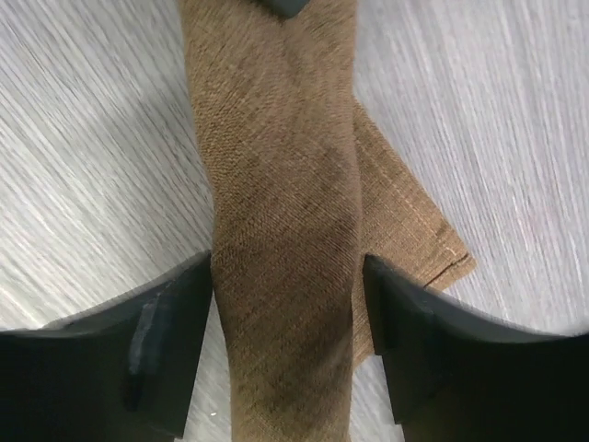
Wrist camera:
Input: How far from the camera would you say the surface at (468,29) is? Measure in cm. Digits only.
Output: 15.2
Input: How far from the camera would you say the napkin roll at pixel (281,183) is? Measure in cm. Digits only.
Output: 11.2
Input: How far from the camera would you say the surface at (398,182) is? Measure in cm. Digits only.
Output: 16.7
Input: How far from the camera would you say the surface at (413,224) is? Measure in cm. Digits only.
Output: 17.7
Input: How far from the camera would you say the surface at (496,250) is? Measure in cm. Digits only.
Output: 19.6
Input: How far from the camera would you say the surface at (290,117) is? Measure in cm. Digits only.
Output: 11.0
